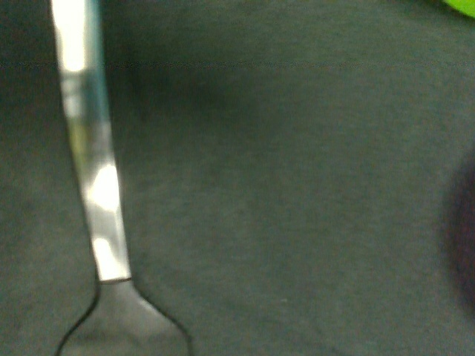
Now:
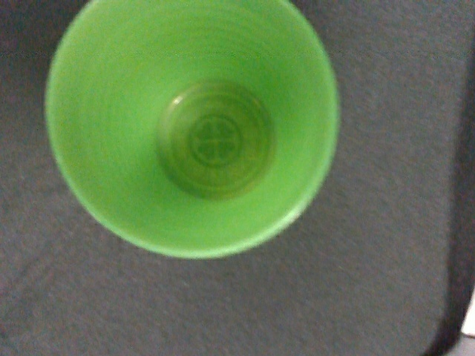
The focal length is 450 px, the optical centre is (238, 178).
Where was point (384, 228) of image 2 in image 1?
[29, 213]
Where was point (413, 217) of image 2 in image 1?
[49, 197]
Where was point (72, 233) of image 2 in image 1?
out of view
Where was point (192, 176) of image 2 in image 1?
out of view
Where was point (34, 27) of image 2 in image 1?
out of view
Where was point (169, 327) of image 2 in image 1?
out of view
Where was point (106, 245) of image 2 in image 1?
out of view
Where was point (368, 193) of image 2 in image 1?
[7, 188]
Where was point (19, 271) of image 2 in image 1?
out of view
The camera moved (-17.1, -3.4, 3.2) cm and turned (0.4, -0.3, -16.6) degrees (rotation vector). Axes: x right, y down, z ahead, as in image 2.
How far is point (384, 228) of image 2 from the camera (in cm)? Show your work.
Same point in image 1: (29, 213)
Lens distortion: small
Corrected for the turn = (29, 213) rotated by (-0.4, 0.3, 16.6) degrees = (30, 155)
Shift in x = 30 − 384 = -354 px
Pixels from centre = 30 − 238 = -208 px
Depth = (focal length × move right − pixels from centre × move ahead) / shift = (450 × (-17.1) − (-208) × 3.2) / (-354) = (-7695 − (-665.6)) / (-354) = -7029.4 / (-354) = 19.9 cm
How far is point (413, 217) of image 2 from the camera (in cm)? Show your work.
Same point in image 1: (49, 197)
Lens distortion: small
Corrected for the turn = (49, 197) rotated by (-0.4, 0.3, 16.6) degrees = (54, 146)
Shift in x = 54 − 413 = -359 px
Pixels from centre = 54 − 238 = -184 px
Depth = (focal length × move right − pixels from centre × move ahead) / shift = (450 × (-17.1) − (-184) × 3.2) / (-359) = (-7695 − (-588.8)) / (-359) = -7106.2 / (-359) = 19.8 cm
